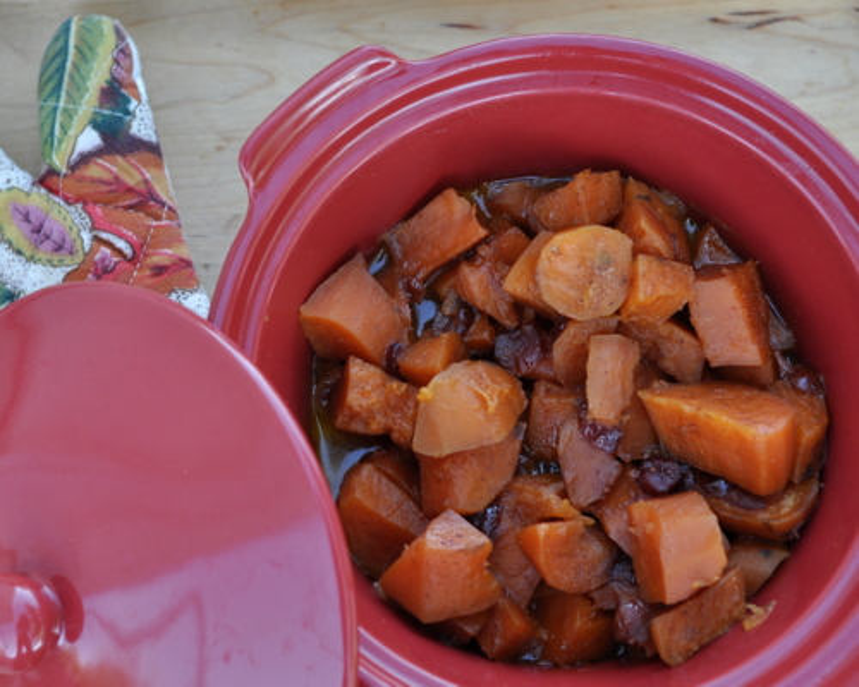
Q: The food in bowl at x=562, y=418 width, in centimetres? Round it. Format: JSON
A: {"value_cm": 17}
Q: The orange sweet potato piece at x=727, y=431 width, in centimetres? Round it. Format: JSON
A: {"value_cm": 3}
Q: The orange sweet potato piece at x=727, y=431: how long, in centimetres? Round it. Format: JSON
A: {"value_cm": 5}
